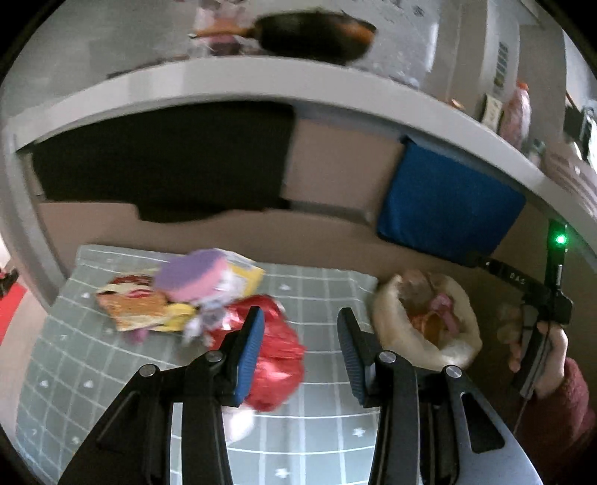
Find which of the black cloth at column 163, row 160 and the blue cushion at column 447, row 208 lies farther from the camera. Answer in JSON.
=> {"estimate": "blue cushion"}
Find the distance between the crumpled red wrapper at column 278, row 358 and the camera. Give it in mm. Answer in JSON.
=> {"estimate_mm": 215}
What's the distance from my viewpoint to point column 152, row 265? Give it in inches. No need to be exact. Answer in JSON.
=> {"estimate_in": 15}
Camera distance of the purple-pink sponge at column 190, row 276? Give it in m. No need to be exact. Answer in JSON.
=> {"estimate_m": 0.29}
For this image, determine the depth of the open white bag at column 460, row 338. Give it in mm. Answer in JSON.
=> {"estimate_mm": 326}
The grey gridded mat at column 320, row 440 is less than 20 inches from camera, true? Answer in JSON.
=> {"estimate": true}
